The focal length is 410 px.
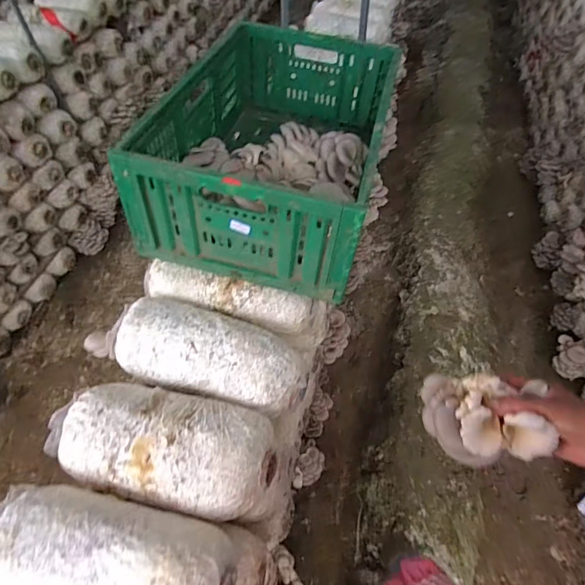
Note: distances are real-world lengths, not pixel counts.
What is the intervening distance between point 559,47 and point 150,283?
2475 mm

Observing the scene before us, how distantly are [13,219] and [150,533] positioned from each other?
5.001 feet

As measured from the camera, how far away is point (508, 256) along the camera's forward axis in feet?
6.615

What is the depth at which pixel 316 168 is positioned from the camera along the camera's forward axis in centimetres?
80.5

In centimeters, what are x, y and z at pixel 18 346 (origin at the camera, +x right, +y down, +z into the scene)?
(-113.8, 22.3, 170.5)

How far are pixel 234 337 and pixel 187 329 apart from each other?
0.271 ft

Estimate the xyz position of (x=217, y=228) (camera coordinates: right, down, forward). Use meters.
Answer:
(-0.129, -0.110, 0.704)

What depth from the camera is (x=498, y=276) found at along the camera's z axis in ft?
5.869

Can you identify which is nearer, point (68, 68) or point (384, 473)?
point (384, 473)

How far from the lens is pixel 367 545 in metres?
1.178

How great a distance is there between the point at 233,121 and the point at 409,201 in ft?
4.132

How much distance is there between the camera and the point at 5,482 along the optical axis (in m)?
1.362

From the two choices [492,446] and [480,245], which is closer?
[492,446]

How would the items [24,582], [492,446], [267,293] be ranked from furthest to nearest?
[267,293] → [24,582] → [492,446]

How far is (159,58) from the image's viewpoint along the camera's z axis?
7.320 feet

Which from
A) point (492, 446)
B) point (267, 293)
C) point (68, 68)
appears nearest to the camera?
point (492, 446)

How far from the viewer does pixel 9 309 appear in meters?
1.659

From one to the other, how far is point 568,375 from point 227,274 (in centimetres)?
139.6

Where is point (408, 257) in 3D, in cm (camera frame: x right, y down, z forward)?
(51.0, -15.5, 180.3)

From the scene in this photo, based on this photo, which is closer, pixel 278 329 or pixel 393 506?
pixel 278 329

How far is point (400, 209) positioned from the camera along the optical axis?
2.090 m

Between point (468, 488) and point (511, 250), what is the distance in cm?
123.5

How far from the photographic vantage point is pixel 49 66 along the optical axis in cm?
166.3
